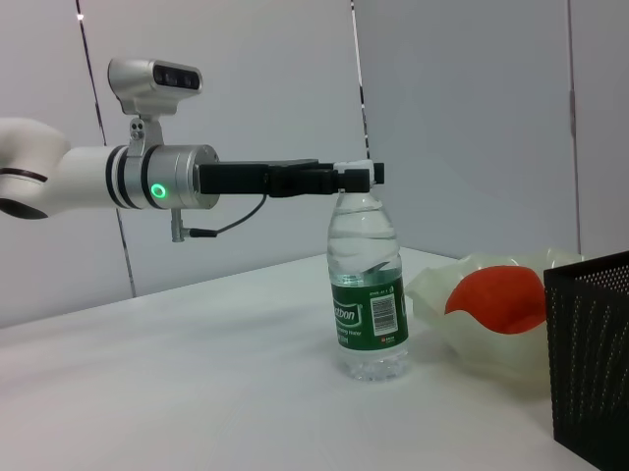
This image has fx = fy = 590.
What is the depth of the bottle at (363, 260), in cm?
48.0
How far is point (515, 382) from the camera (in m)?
0.457
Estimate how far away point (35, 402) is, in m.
0.530
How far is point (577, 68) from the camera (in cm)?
61.5
